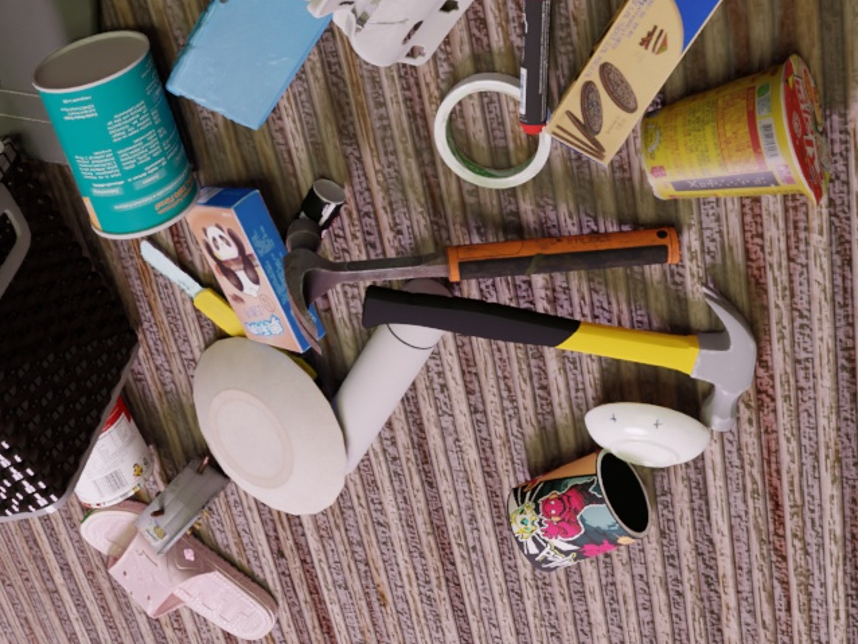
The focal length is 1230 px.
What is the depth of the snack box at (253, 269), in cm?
108.7
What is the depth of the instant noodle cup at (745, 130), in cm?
88.8
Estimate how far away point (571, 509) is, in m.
1.071
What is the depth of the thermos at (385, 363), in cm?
111.5
